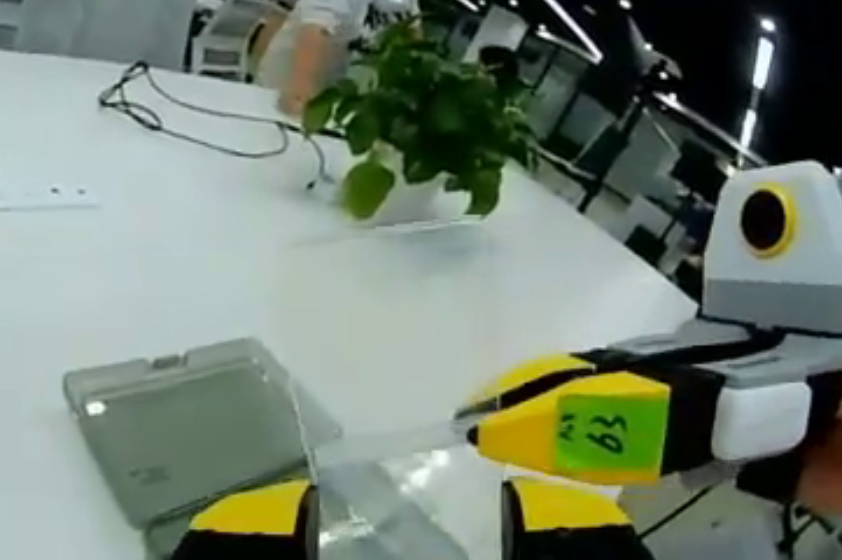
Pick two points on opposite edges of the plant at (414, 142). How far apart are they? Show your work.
True size: about 27.9 cm
Opposite edges: (347, 208), (486, 73)
Apparent size = sqrt((486 - 347)^2 + (208 - 73)^2) = 194 px
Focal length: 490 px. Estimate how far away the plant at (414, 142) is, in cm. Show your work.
Depth = focal length * true size / apparent size = 490 * 27.9 / 194 = 70.5 cm
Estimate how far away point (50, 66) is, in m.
0.709
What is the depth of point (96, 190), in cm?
48.0
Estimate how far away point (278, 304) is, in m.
0.477
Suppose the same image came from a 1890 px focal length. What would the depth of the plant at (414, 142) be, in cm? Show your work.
Depth = focal length * true size / apparent size = 1890 * 27.9 / 194 = 271.8 cm
